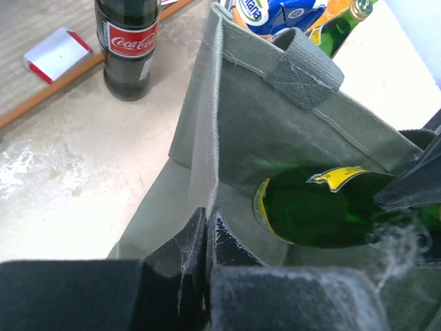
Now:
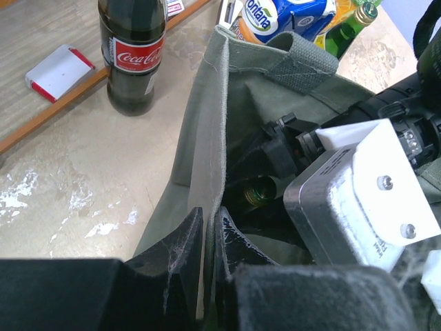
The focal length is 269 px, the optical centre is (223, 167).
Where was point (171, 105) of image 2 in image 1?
[167, 92]
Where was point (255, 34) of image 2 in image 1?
[247, 25]
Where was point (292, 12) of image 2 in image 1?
[282, 4]
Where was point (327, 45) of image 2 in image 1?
[323, 39]
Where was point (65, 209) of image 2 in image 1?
[59, 188]
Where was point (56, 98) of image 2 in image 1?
[53, 80]
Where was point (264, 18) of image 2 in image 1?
[255, 8]
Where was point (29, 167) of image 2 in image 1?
[25, 146]
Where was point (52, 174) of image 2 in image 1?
[47, 154]
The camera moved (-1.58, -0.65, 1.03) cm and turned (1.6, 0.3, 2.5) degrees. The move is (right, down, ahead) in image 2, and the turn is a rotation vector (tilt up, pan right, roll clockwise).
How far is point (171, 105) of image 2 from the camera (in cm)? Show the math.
In image 1: (167, 92)
Lens distortion: small
Without the rotation = (167, 92) rotated by (-1.6, -0.3, -2.5) degrees = (163, 102)
Shift in x = 163 - 171 = -8 px, too small to triangulate
Depth by eye ≈ 42.7 cm
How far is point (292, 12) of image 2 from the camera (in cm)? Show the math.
In image 1: (282, 4)
Lens distortion: small
Without the rotation = (282, 4) rotated by (-1.6, -0.3, -2.5) degrees = (273, 12)
Shift in x = 273 - 292 = -19 px
Pixels from centre = 273 - 223 = 50 px
Depth = (focal length * move right - pixels from centre * move ahead) / shift = (269 * (-1.58) - 50 * 1.03) / (-19) = (-425.02 - 51.5) / (-19) = -476.52 / (-19) = 25.1 cm
